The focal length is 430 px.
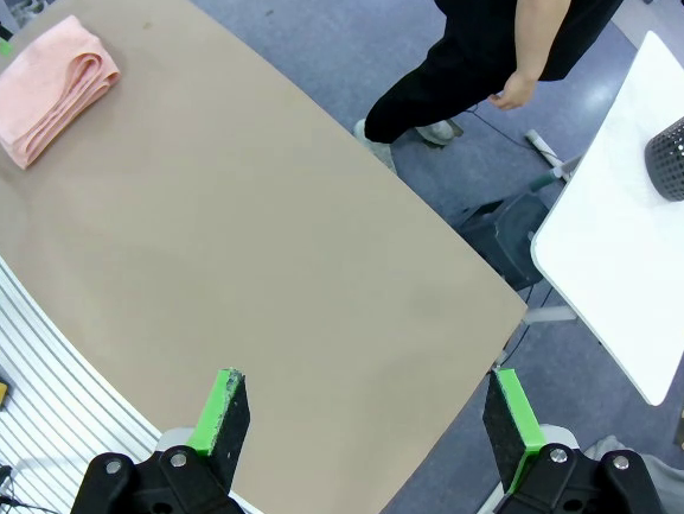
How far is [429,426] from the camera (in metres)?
0.707

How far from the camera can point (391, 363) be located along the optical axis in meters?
0.711

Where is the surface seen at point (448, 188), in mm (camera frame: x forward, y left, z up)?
(1834, -468, 304)

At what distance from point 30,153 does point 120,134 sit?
7.04 inches

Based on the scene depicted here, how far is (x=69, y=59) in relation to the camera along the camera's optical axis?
62.6 cm

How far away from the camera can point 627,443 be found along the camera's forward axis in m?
1.815

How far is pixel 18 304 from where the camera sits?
2.311 feet

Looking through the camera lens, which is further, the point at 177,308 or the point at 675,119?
the point at 675,119

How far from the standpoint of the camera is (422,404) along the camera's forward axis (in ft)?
2.333

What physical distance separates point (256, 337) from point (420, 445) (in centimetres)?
34.2

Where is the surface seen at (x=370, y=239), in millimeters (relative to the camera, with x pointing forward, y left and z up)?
(741, -49, 31)

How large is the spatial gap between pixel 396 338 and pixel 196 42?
67.4cm

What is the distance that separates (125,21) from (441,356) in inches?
35.59

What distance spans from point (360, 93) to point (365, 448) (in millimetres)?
1517

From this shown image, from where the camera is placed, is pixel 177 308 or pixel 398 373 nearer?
pixel 177 308

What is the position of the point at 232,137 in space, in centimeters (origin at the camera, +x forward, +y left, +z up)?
(71.7, 19.1, 21.0)

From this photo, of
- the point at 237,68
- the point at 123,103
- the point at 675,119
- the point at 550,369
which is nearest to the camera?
the point at 123,103

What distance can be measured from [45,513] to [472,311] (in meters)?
0.989

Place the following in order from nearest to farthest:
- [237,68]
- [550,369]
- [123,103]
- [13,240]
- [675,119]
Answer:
[13,240]
[123,103]
[237,68]
[675,119]
[550,369]

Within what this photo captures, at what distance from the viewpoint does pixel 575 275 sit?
2.764 feet

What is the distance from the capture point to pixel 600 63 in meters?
2.250

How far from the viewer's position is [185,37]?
72.9 centimetres

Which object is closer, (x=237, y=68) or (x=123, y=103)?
(x=123, y=103)
